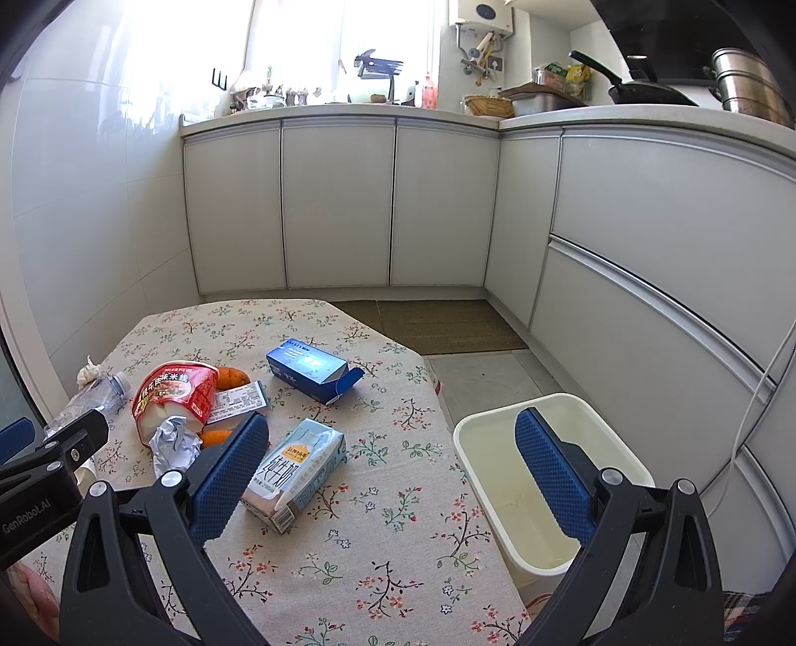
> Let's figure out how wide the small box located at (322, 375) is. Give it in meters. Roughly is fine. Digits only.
0.06
